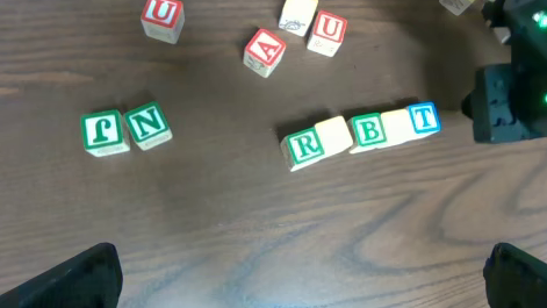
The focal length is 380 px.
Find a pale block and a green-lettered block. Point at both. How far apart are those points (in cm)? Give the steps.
Pale block: at (301, 4), depth ≈ 37.7 cm
Green-lettered block: at (151, 133), depth ≈ 31.6 cm
Gap in the image plane ≈ 18.0 cm
Depth gap = 37.7 − 31.6 = 6.1 cm
Straight-line distance = √(gap in the image plane² + depth gap²) = √(18.0² + 6.1²) = 19.0 cm
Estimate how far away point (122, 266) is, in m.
0.313
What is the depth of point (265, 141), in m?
0.366
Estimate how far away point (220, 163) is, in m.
0.351
